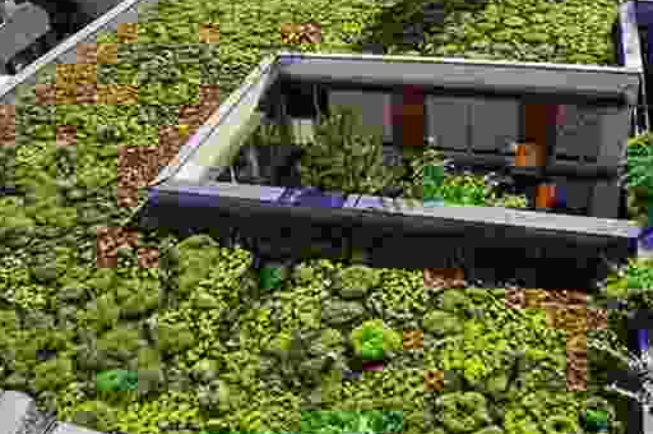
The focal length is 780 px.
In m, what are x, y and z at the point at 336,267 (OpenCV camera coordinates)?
(0.16, 0.82, 12.73)

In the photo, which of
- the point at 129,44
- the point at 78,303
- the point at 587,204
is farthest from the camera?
the point at 129,44

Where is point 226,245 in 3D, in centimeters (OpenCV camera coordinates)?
(-172, 49, 1345)

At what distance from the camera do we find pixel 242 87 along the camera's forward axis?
17037 millimetres

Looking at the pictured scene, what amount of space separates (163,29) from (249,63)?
3.70 metres

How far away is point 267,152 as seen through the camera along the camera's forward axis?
1692 centimetres

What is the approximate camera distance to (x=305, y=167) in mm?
15486

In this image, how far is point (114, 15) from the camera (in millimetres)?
21402

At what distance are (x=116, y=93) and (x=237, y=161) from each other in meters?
4.05

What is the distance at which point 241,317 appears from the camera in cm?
1221

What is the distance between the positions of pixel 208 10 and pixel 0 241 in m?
10.1

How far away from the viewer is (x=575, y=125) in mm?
16369

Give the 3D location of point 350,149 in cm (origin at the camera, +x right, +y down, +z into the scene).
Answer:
(44, -124, 1458)

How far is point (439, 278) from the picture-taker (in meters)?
12.3

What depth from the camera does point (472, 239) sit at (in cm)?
1275

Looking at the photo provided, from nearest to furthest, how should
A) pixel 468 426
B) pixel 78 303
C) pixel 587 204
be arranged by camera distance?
pixel 468 426 → pixel 78 303 → pixel 587 204

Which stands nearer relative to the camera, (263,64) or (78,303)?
(78,303)

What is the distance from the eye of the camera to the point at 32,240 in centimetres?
1427

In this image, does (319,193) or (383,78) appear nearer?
(319,193)

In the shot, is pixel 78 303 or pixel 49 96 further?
pixel 49 96

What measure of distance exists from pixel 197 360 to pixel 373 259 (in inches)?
128

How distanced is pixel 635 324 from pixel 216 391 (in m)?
5.94

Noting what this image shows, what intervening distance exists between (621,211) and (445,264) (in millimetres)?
3639
